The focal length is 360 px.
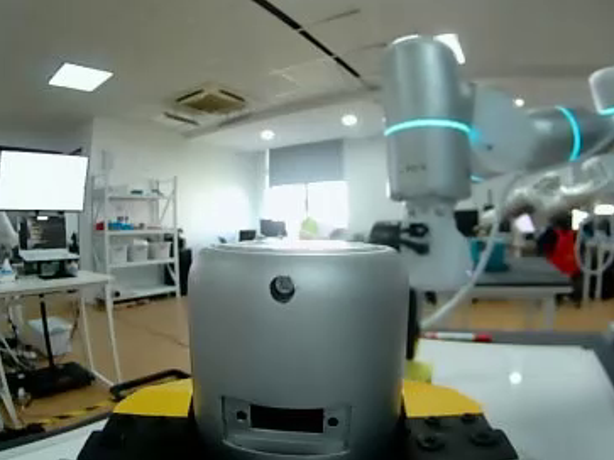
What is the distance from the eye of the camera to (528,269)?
5.617ft

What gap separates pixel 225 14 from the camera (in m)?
2.36

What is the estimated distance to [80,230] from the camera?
4333 mm

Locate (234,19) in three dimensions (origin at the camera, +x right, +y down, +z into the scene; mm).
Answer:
(-573, -1668, 2448)

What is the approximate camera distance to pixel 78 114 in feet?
13.14

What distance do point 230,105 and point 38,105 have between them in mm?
2617

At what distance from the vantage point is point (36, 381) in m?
1.64

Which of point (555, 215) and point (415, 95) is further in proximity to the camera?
point (555, 215)

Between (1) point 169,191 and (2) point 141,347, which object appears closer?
(2) point 141,347

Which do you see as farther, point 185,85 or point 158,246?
point 158,246

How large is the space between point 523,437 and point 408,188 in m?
0.31

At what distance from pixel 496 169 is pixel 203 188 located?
5.63 metres

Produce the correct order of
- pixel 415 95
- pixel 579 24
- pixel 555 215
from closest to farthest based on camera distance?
pixel 415 95 → pixel 555 215 → pixel 579 24

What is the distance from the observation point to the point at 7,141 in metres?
3.93

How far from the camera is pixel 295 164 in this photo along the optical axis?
5.79 meters

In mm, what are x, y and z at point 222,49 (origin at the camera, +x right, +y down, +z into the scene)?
(-773, -1653, 2931)

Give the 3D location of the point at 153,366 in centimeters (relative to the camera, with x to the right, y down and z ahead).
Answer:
(-114.6, 101.9, 236.7)

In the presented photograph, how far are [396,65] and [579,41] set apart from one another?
342.5 cm

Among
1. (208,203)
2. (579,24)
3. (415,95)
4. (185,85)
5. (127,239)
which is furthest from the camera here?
(208,203)

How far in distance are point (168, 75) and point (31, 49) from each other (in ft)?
5.01

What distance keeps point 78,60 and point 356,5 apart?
256.9 centimetres

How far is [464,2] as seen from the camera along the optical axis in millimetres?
2124

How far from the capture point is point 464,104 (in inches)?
13.92
